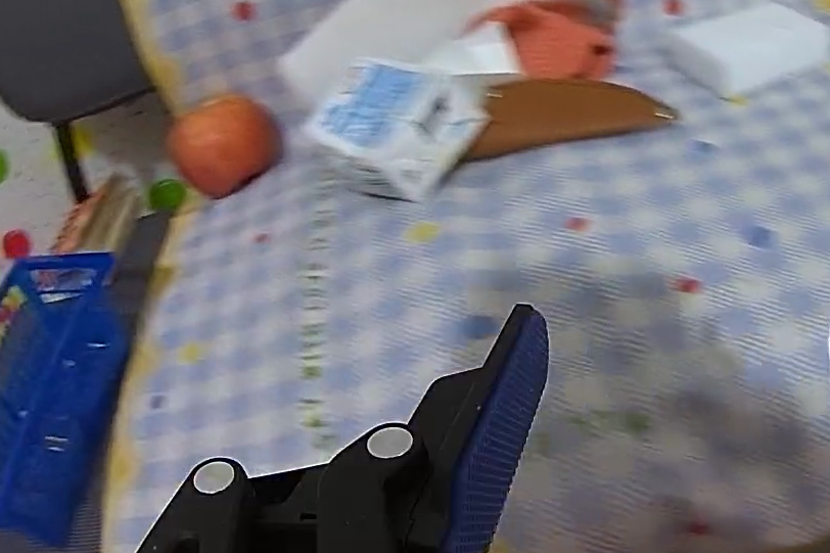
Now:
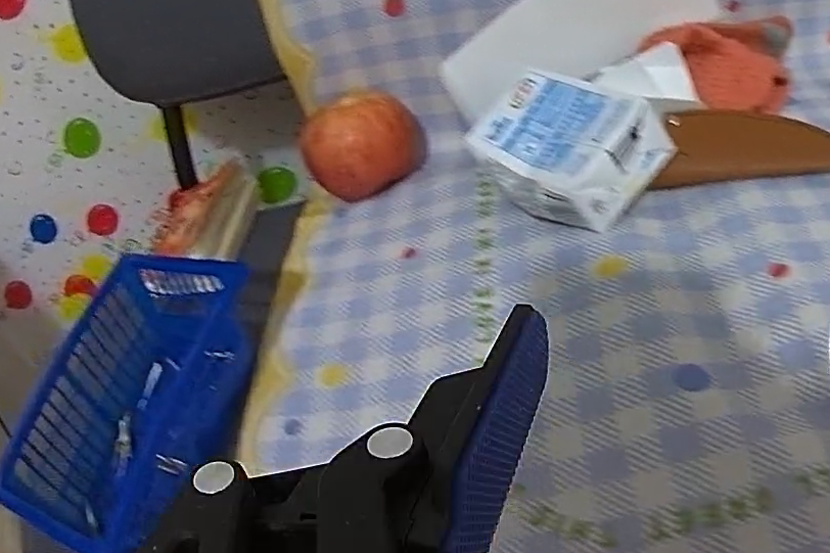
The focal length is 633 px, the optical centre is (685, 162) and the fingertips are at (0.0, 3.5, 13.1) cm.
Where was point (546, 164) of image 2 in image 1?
[371, 142]
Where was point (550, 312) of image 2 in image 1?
[368, 277]
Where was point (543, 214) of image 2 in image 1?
[366, 189]
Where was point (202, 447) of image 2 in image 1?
[84, 425]
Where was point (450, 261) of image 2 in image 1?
[293, 241]
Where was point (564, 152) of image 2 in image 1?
[386, 130]
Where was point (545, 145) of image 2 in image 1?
[372, 125]
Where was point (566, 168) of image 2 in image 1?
[386, 143]
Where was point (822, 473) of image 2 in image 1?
[603, 416]
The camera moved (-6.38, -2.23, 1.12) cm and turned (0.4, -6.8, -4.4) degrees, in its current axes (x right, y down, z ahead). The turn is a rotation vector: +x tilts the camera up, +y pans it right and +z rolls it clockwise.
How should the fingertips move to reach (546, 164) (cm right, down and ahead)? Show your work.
Same point in image 1: (371, 142)
Lens distortion: too large to triangulate
Depth by eye ~ 32.8 cm
Right of the camera = (x - centre x) * depth / focal length = (546 - 685) * 32.8 / 633 = -7.2 cm
Down from the camera = (y - centre y) * depth / focal length = (164 - 162) * 32.8 / 633 = 0.1 cm
From the fingertips = (right, down, depth) - fingertips = (-7.2, 0.1, 32.8) - (0.0, 3.5, 13.1) = (-7.2, -3.4, 19.7) cm
Between the fingers? no
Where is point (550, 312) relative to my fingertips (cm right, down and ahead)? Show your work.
Same point in image 1: (368, 277)
Lens distortion: too large to triangulate
Depth by eye ~ 29.4 cm
Right of the camera ~ -6.5 cm
Down from the camera ~ 7.2 cm
From the fingertips = (right, down, depth) - fingertips = (-6.5, 7.2, 29.4) - (0.0, 3.5, 13.1) = (-6.5, 3.7, 16.3) cm
Between the fingers? no
